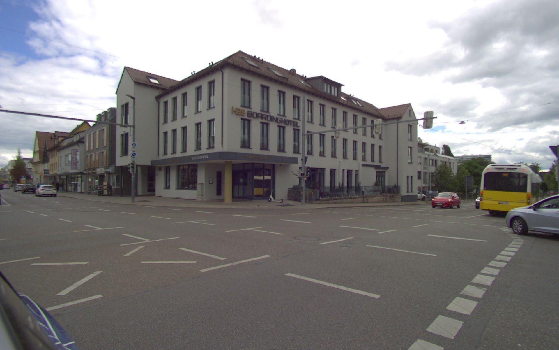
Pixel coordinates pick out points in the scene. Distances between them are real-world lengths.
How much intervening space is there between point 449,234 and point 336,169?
23.4 metres

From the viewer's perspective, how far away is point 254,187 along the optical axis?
2476 cm

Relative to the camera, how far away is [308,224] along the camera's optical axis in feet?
38.8

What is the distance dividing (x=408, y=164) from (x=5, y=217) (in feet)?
139

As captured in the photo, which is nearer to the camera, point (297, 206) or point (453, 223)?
point (453, 223)

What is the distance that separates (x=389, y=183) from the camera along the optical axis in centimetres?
4138

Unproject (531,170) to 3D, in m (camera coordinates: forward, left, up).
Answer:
(17.00, -14.99, 0.18)

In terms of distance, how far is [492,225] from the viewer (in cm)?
1358

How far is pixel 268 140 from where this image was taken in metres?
25.7

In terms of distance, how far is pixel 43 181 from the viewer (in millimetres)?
71293

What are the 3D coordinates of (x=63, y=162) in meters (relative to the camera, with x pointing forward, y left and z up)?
(54.27, 39.49, 2.03)

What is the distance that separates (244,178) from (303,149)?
21.9 ft

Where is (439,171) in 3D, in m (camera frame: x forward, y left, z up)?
(65.21, -36.92, 0.61)

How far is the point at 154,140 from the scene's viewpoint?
31013 mm

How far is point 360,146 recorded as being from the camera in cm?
3682

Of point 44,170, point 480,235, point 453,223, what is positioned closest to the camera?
point 480,235

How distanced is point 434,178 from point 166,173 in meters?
53.0

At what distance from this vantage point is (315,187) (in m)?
30.4

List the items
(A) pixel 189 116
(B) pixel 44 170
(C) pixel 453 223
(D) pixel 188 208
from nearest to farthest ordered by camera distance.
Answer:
1. (C) pixel 453 223
2. (D) pixel 188 208
3. (A) pixel 189 116
4. (B) pixel 44 170

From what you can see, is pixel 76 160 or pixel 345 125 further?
pixel 76 160

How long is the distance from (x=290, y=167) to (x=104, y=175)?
2376 centimetres

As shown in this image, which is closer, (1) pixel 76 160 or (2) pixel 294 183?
(2) pixel 294 183

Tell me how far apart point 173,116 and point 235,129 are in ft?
32.6
